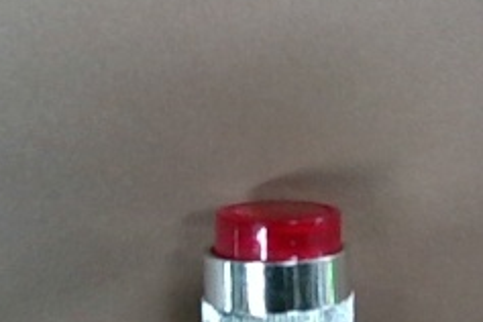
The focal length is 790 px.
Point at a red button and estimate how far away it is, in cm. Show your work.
Position in the image: (259, 229)
Opposite edges: (217, 230), (341, 230)
Size in the image = 341 - 217 = 124 px
Physical size ≈ 2.3 cm
Depth = focal length · physical size / size in the image = 790 · 2.3 / 124 = 14.7 cm
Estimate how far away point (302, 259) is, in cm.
14.5
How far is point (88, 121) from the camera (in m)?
0.149
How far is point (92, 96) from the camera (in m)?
0.148
